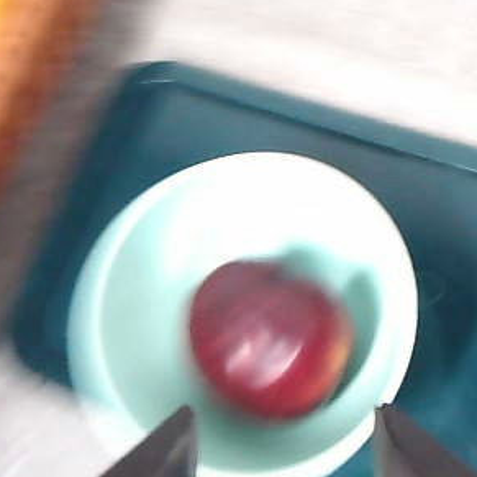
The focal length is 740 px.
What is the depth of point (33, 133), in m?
0.366
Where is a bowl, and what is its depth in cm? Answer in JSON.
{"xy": [122, 304], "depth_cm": 28.3}
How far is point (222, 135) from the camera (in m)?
0.340
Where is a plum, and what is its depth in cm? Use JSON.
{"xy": [269, 336], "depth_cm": 25.1}
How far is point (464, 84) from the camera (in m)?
0.319
